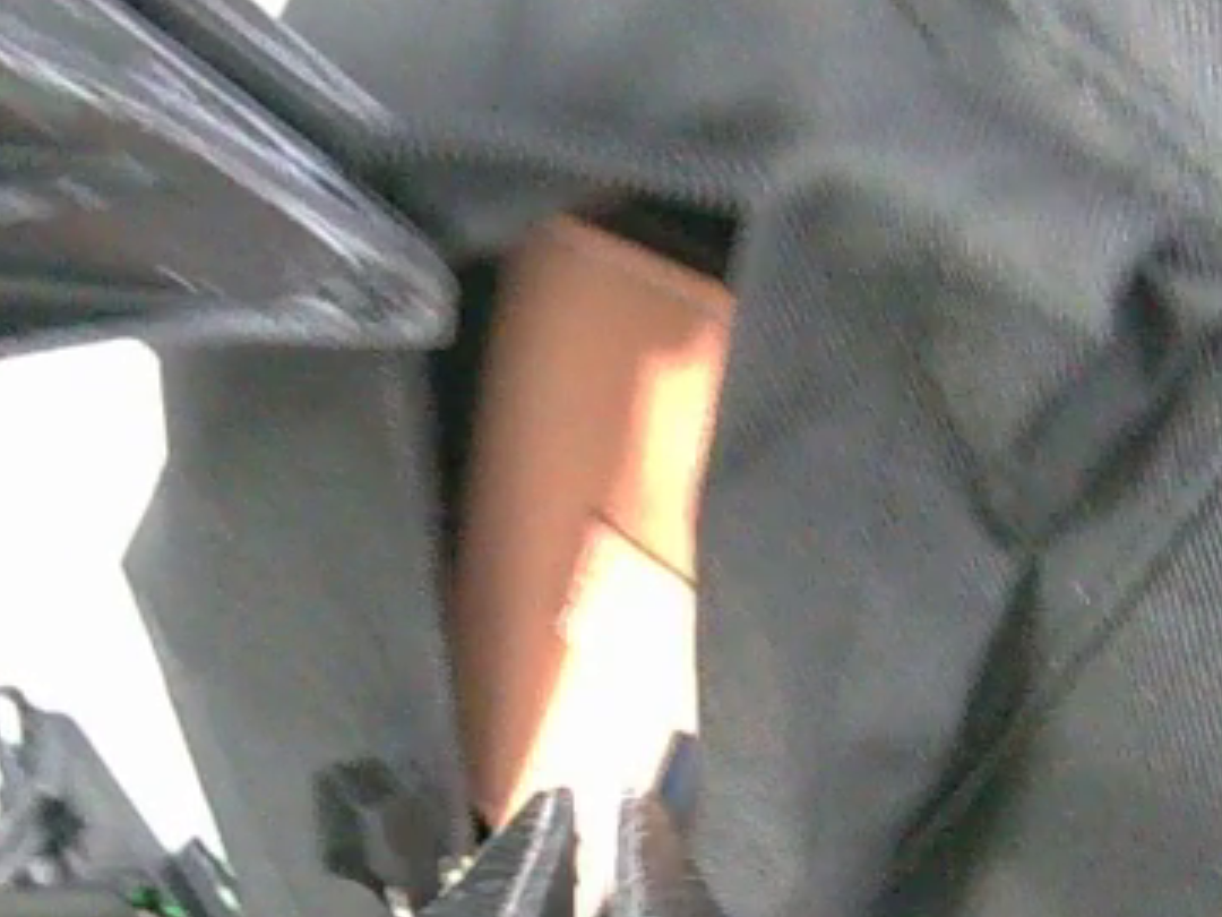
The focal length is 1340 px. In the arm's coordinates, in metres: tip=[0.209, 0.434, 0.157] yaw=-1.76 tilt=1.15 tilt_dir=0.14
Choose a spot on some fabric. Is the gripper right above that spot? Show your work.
Fabric: at (1199, 551)
Going straight down, the gripper lands at: (788, 832)
Gap right in the picture ≈ 0.053 m
Gap up in the picture ≈ 0.035 m
Picture right, in the arm's axes = (cos(yaw), sin(yaw)) = (cos(-1.76), sin(-1.76)) = (-0.188, -0.982)
Picture up, in the arm's axes = (-sin(yaw), cos(yaw)) = (0.982, -0.188)
Move = gap right × picture right + gap up × picture up = 0.053 × (-0.188, -0.982) + 0.035 × (0.982, -0.188) = (0.024, -0.059) m
Target = tip + move = (0.209, 0.434) + (0.024, -0.059) = (0.233, 0.375) m
Distance to move = √(0.024² + (-0.059)²) = 0.064 m
Lined up (within 0.02 m)? 0.064 ≥ 0.02, so no
